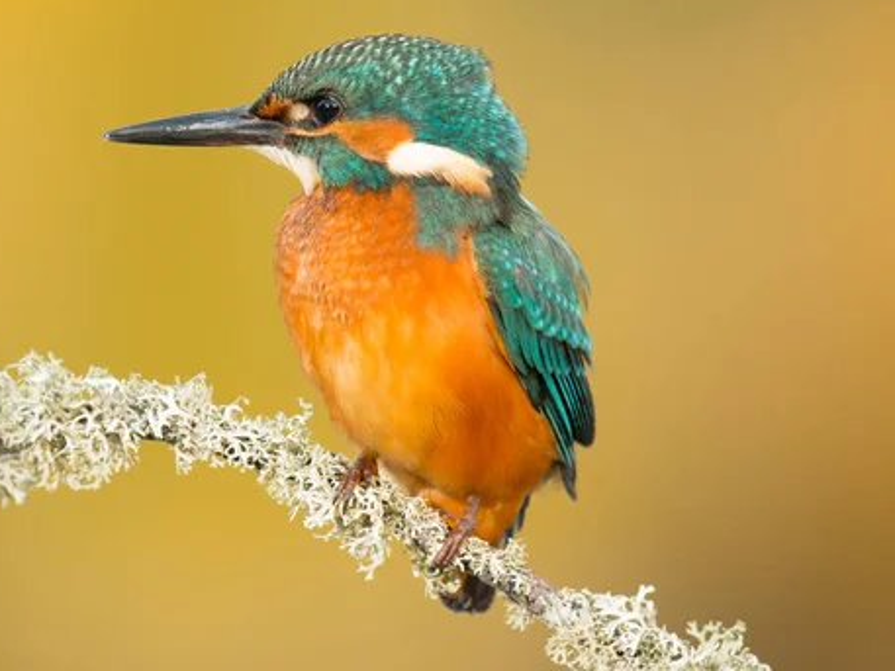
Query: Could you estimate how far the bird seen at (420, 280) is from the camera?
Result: roughly 47.5 cm
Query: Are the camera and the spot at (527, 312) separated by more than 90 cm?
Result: no
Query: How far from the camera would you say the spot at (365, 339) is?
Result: roughly 47.4 cm
